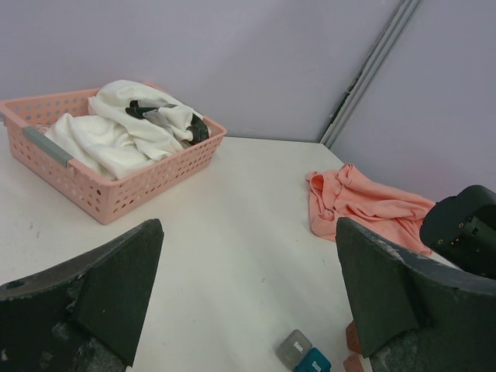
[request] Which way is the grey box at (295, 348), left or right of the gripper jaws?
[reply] right
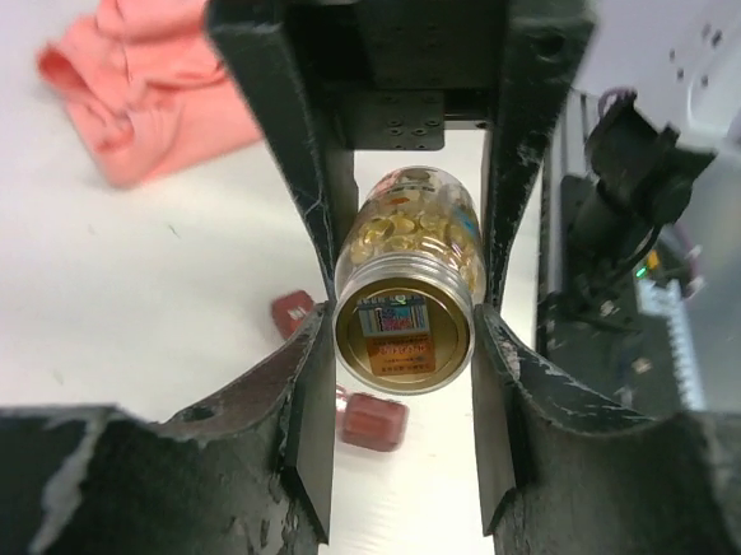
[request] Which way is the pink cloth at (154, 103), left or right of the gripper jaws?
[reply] left
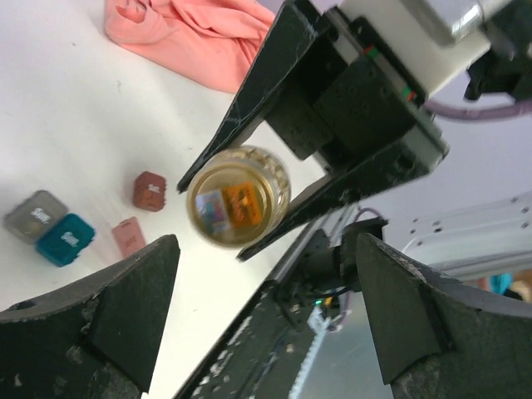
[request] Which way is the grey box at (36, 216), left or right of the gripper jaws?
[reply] left
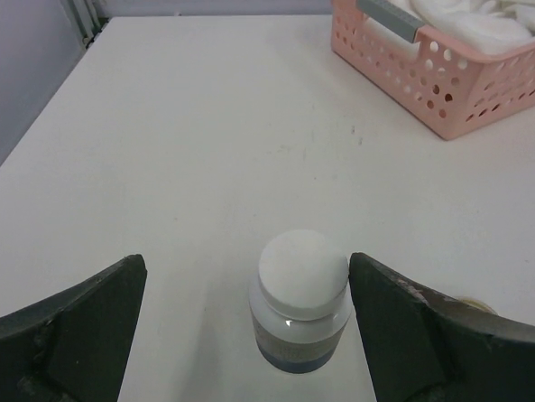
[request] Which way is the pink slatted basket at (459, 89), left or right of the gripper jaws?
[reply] right
